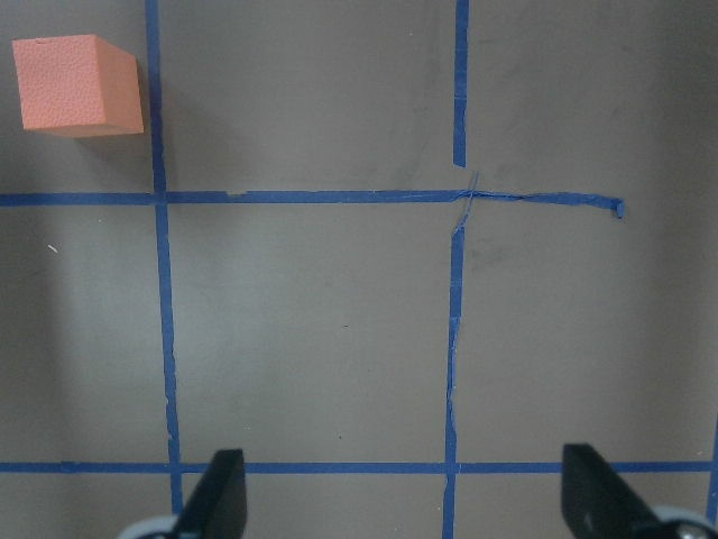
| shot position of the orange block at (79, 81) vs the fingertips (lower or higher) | higher |
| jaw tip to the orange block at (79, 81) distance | 0.338 meters |
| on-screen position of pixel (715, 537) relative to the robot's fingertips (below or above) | below |
